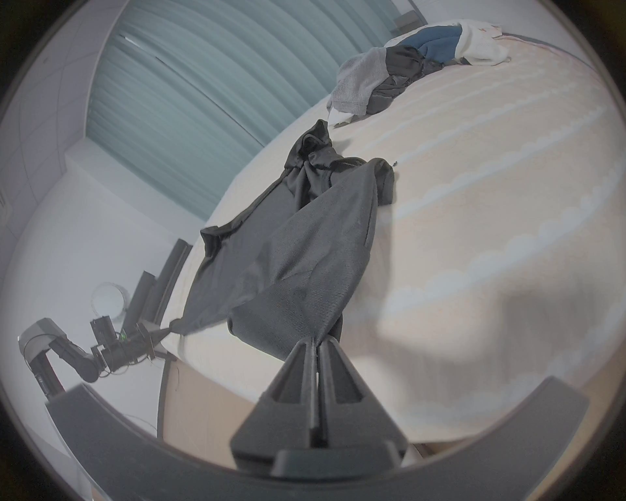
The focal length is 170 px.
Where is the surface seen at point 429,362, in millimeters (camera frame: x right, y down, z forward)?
(68, 65, 74)

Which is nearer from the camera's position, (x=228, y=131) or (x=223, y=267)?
(x=223, y=267)

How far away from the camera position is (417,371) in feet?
0.248

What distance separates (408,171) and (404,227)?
73 mm

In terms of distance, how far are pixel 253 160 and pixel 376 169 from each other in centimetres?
130.4

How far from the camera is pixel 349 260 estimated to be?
0.412 ft

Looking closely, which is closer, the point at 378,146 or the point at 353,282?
the point at 353,282

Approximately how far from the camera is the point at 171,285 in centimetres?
173.7

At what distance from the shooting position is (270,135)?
1.401 meters

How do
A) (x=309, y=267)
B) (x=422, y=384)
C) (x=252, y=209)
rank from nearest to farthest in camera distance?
1. (x=422, y=384)
2. (x=309, y=267)
3. (x=252, y=209)

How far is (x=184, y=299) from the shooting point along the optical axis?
50.8 cm

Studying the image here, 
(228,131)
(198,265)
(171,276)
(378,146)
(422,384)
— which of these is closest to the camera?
(422,384)

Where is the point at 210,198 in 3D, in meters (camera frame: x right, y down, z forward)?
(-1.393, -0.705, 2.026)

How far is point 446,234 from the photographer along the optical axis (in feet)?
0.335

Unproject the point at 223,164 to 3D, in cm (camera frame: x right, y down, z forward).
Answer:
(-99.8, -96.5, 162.5)

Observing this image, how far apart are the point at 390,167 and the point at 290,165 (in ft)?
0.746

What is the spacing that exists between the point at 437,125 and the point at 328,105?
0.380 metres

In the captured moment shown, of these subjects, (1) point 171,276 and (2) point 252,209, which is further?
(1) point 171,276

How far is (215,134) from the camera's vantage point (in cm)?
134.0

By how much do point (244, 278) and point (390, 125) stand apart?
33.3 cm

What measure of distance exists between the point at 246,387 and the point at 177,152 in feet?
7.657

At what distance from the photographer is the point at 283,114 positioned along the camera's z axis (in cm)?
123.9

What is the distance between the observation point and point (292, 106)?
3.872 ft
